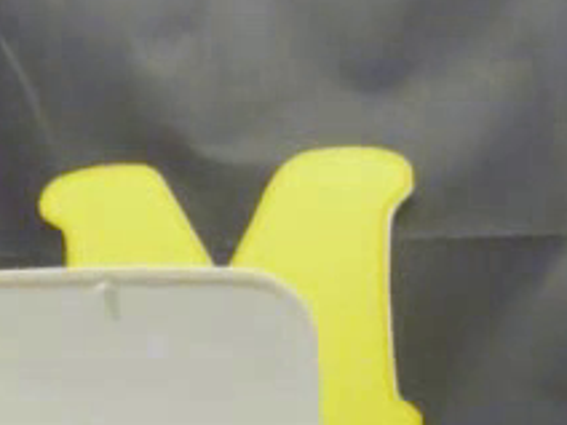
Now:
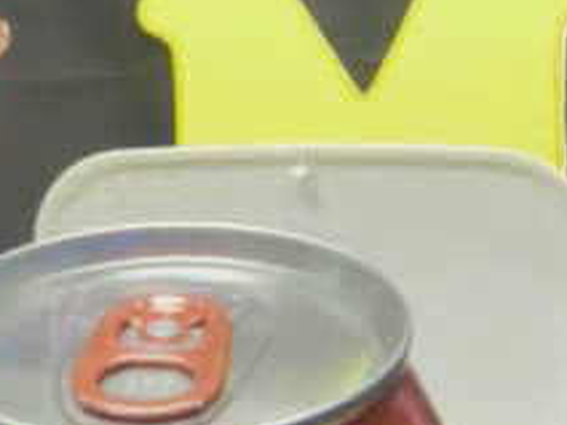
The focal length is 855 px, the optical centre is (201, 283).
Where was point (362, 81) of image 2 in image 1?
[218, 262]
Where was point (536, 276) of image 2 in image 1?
[267, 374]
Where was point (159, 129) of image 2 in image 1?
hidden
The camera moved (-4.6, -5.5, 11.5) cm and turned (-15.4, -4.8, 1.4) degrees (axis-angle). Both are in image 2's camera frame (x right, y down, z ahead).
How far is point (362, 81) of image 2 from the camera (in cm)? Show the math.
Same point in image 1: (218, 262)
Lens distortion: too large to triangulate
Depth ≈ 62.3 cm
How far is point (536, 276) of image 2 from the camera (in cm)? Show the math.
Same point in image 1: (267, 374)
Lens distortion: too large to triangulate
Depth ≈ 25.8 cm
